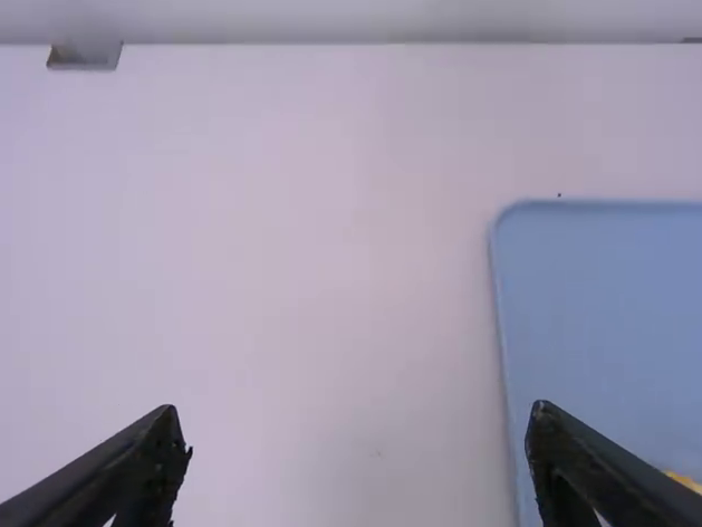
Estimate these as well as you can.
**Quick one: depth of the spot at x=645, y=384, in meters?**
Its depth is about 0.287 meters.

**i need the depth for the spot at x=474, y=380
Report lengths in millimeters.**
Depth: 290 millimeters.

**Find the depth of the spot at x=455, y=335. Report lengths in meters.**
Depth: 0.302 meters.

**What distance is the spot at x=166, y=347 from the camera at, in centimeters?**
Somewhere near 29.9 centimeters.

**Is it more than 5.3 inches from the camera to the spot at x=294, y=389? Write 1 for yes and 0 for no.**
1

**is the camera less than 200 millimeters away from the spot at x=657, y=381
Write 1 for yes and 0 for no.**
0

